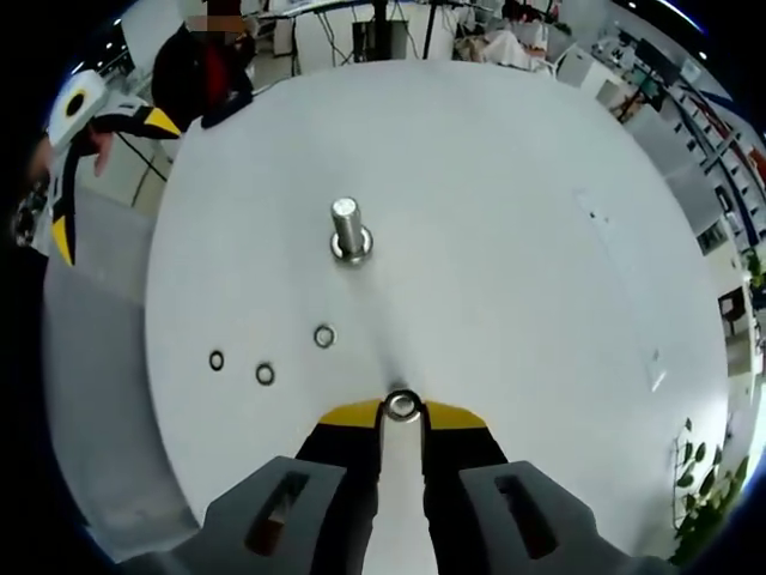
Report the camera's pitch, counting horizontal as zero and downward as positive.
about 70°
